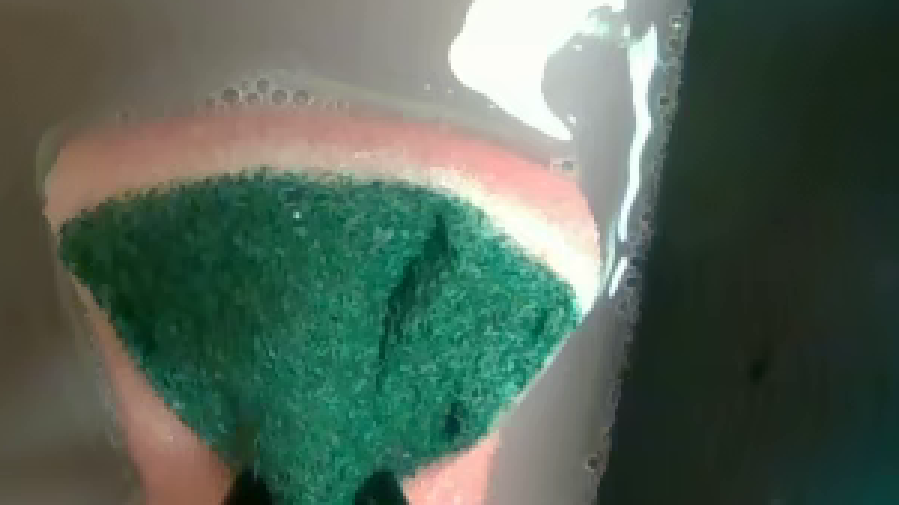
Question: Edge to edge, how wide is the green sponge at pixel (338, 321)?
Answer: About 38 mm.

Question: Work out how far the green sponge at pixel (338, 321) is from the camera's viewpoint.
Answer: Maybe 92 mm.

